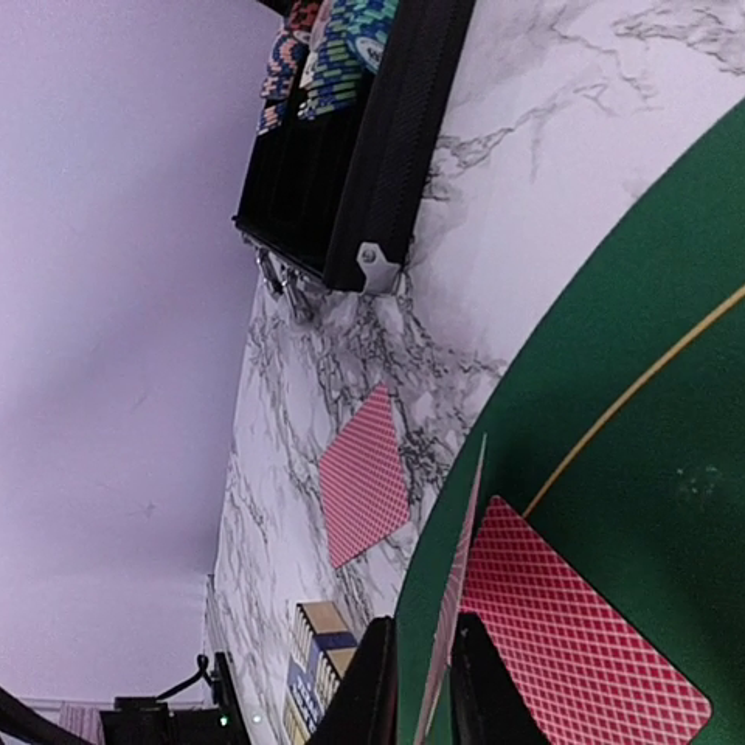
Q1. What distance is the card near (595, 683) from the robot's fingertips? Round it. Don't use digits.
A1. two inches

